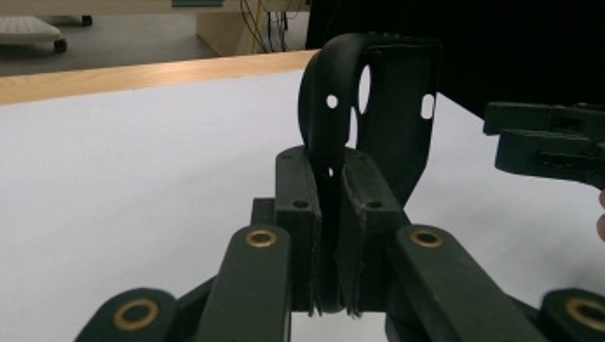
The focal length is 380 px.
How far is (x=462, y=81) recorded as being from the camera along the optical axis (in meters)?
1.202

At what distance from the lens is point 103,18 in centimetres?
196.1

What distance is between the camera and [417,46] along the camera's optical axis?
0.130 m

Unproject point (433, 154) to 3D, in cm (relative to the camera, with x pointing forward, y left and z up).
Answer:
(41.9, -14.2, 1.8)

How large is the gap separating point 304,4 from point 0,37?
126.7cm

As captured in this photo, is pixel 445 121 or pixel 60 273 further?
pixel 445 121

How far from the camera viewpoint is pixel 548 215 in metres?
0.376

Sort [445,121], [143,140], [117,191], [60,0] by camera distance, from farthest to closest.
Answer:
[60,0] > [445,121] > [143,140] > [117,191]

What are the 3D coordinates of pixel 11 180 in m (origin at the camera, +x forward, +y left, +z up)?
(0.267, 0.215, -0.007)

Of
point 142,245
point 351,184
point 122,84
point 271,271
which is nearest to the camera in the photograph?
point 271,271

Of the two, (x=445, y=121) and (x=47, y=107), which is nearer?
(x=47, y=107)

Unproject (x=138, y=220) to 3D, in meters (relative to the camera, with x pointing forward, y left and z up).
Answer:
(0.266, 0.118, -0.036)

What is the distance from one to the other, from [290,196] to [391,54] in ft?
0.214

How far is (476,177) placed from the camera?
0.403 metres

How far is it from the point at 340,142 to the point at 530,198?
0.370 m

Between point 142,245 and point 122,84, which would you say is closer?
point 142,245

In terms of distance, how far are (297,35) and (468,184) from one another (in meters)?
1.903

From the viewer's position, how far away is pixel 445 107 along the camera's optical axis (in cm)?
51.8

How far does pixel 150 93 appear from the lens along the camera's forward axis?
1.291ft

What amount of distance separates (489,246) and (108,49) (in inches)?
73.28

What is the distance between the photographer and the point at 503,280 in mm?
300

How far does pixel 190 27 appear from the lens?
211.5 centimetres

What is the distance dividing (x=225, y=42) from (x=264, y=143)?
163.4 centimetres
